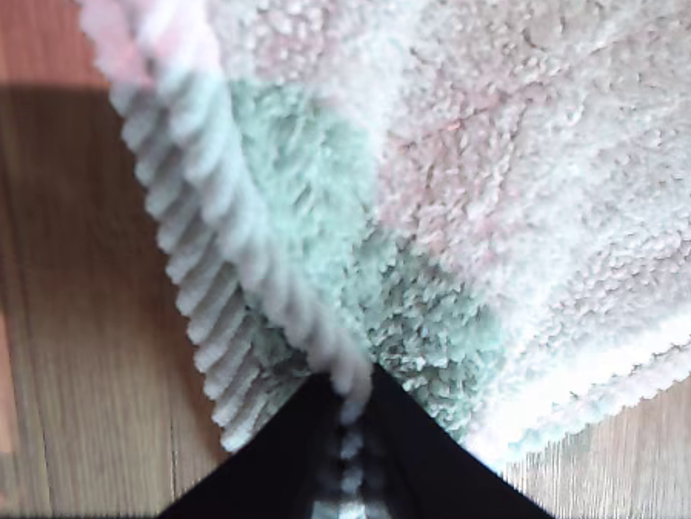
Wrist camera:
### I'd like the distance from the camera to the surface at [114, 442].
13 cm

### Is the surface at [537, 276] farther from the camera than the surface at [348, 193], or is it the other way around?
The surface at [537, 276]

### depth of the surface at [162, 39]
11 cm

### What's the depth of the surface at [504, 247] in this frame?
14 cm

### Estimate the distance that separates the surface at [537, 276] and the surface at [573, 248].
1 cm

### How far does the surface at [425, 288] lie from the point of view of this shot?
14 cm

### the camera and the surface at [573, 248] more than 8 cm apart? True or false?
True

### Please estimate how far the surface at [504, 247] lies from the surface at [114, 442].
8 cm

